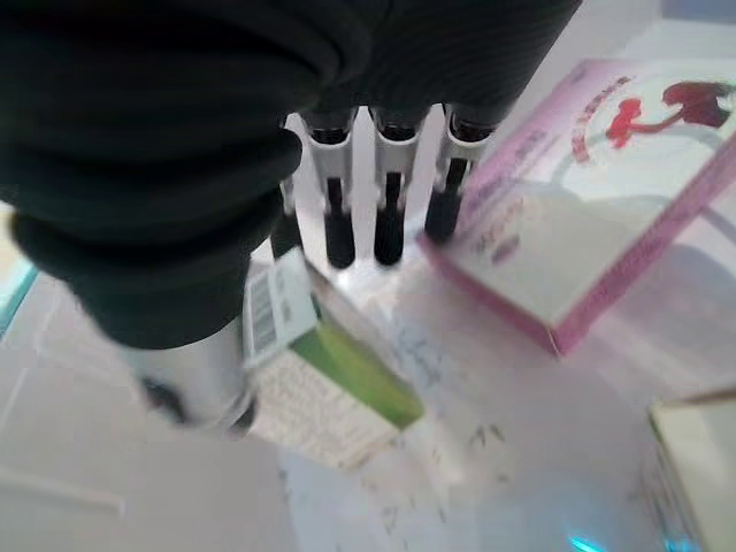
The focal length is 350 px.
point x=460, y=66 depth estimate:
3 in
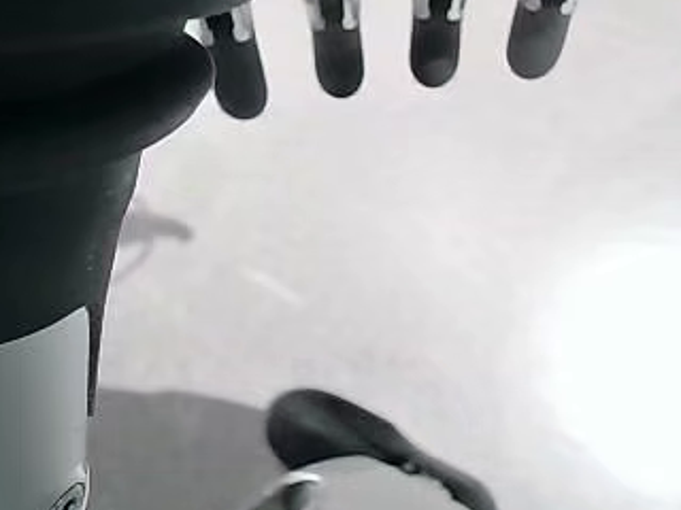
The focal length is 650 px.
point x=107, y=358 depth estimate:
24 in
